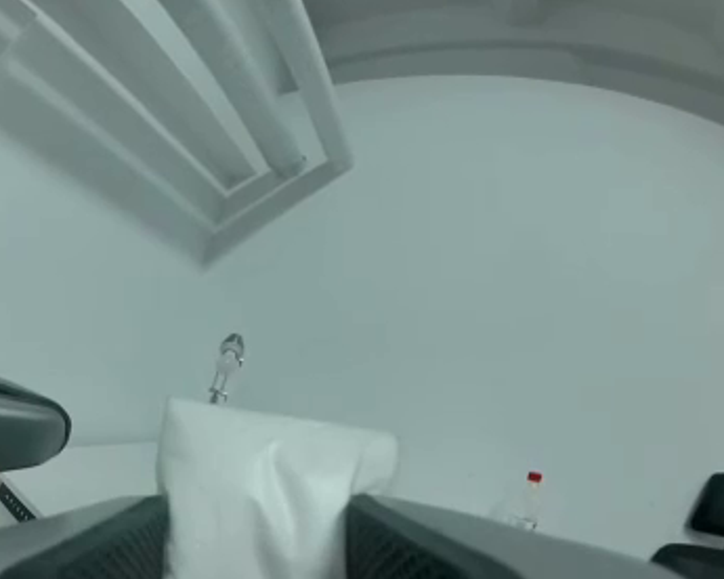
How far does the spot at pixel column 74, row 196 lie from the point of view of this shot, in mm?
605
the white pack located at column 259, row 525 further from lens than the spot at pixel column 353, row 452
no
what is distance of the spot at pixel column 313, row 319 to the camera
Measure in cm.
98.4
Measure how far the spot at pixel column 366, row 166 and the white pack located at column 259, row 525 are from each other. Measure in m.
1.210
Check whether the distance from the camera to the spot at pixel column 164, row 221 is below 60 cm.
no
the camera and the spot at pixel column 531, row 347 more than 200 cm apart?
no
